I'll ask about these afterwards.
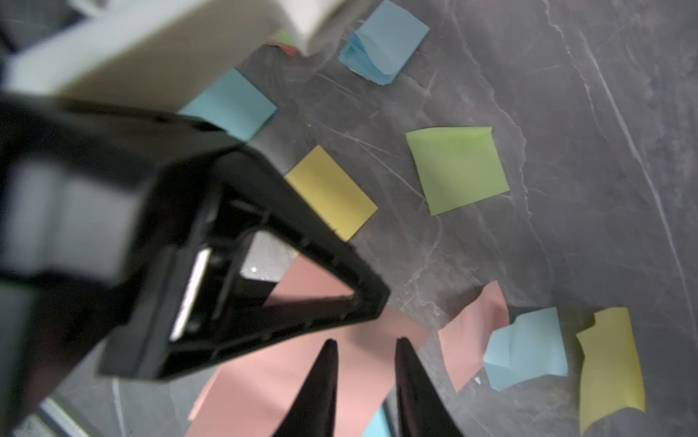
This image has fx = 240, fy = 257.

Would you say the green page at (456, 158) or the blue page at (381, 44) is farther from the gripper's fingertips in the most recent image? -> blue page
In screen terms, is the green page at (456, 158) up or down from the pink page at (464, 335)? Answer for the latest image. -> up
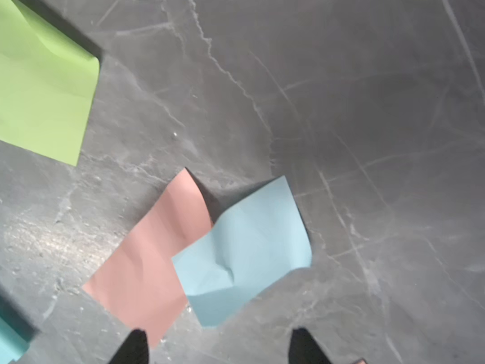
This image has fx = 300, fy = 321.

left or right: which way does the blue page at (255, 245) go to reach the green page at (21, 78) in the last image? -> left
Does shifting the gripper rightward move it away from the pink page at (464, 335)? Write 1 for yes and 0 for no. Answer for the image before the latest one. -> 0
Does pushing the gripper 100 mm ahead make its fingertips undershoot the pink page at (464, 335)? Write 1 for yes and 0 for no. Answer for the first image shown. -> 0
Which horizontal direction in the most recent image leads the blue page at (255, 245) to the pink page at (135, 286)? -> left
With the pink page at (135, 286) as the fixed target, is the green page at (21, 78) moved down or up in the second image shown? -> down
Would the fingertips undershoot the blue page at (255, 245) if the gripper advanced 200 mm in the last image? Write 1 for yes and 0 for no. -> 0
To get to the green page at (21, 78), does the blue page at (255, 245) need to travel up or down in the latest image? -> up
